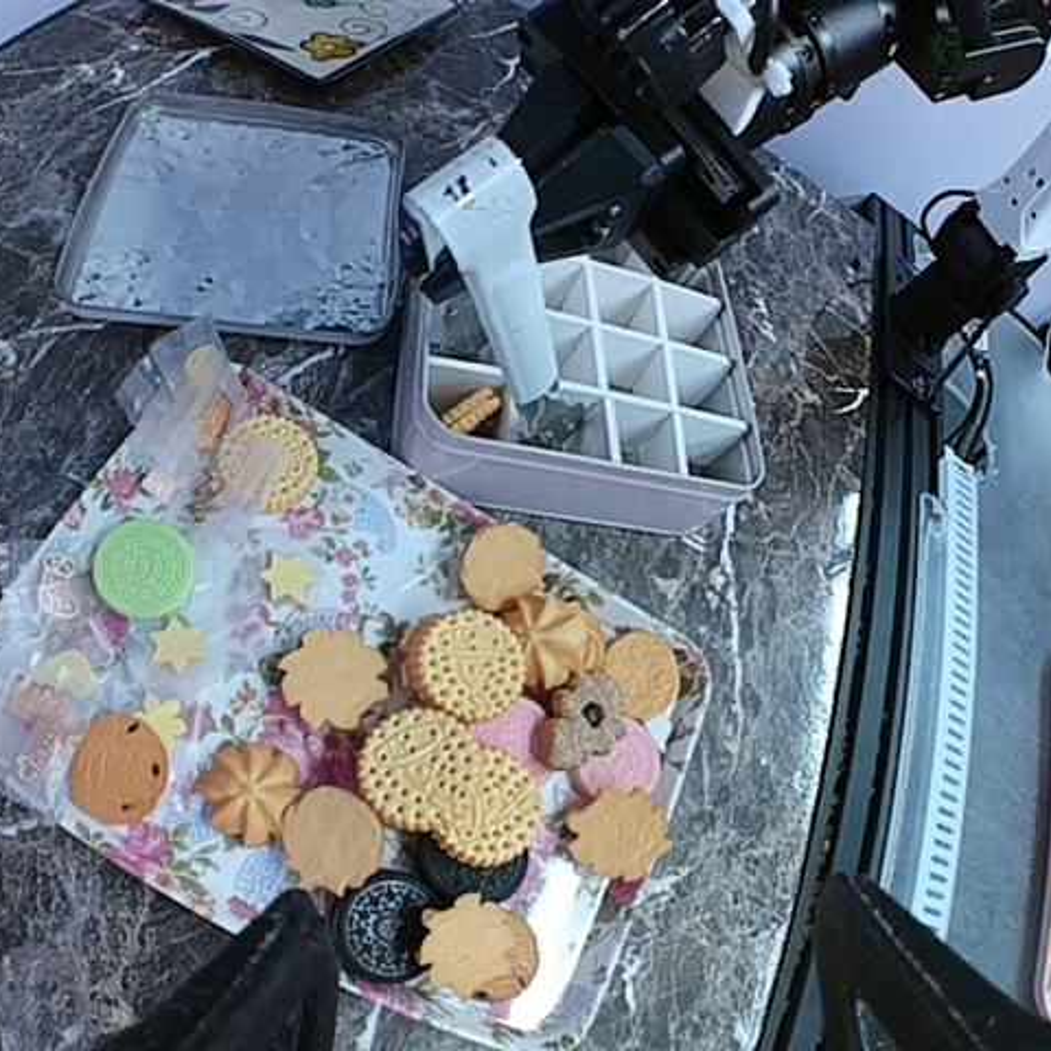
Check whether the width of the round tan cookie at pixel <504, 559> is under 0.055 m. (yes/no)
yes
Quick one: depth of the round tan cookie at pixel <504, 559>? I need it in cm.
I'd say 33.9 cm.
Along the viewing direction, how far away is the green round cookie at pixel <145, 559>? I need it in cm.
28.1 cm.
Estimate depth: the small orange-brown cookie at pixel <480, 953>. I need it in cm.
About 25.8 cm.
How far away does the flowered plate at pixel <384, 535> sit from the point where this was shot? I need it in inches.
13.4 in or so.
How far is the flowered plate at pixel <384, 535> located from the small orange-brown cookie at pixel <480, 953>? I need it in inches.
Somewhere around 7.4 in.
